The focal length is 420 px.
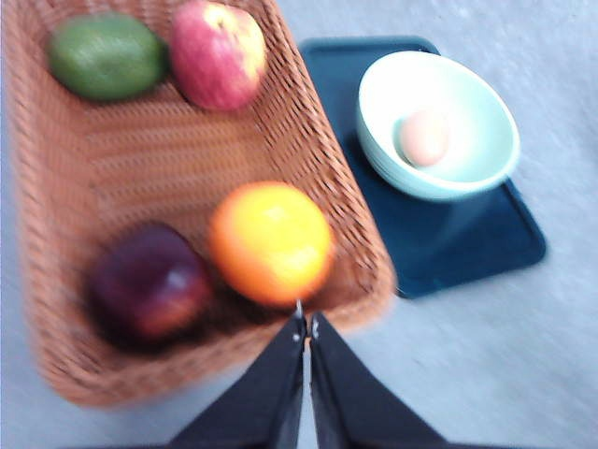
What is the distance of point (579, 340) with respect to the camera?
352mm

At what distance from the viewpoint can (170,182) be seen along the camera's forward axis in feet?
1.040

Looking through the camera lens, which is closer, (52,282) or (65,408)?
(52,282)

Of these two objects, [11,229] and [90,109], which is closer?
[11,229]

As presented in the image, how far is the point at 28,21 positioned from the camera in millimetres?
293

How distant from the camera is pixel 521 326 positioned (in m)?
0.346

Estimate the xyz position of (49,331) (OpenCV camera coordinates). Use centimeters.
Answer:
(-12.5, 5.1, 20.4)

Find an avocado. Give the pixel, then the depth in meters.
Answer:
(106, 57), 0.295 meters

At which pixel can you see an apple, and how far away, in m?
(217, 52), 0.298 m

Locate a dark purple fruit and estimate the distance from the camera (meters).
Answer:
(149, 285), 0.222 meters

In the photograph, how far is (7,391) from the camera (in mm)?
243

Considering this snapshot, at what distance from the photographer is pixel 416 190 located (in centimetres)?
33.4

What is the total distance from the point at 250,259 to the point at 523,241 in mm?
263

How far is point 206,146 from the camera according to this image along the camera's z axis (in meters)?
0.339

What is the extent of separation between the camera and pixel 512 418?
0.308 metres

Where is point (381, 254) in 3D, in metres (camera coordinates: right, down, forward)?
(0.045, 0.020, 0.269)

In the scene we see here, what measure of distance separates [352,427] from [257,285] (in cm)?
18.1

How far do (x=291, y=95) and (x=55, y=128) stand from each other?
6.47 inches

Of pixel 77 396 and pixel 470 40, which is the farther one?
pixel 470 40

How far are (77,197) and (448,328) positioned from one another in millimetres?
280
